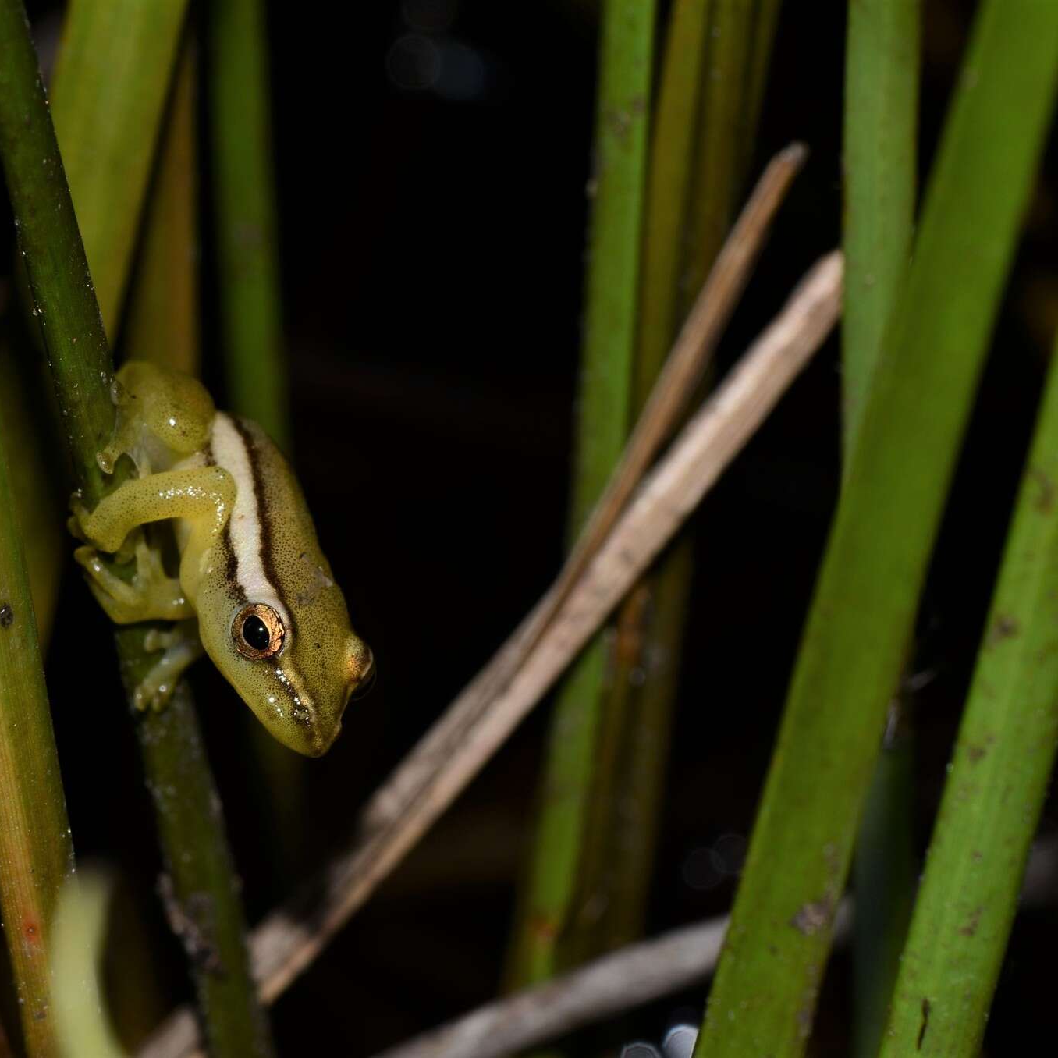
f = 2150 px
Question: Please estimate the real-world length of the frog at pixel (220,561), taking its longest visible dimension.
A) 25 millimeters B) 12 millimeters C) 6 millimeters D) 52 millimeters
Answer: A)

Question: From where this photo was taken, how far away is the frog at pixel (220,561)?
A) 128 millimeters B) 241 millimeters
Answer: A)

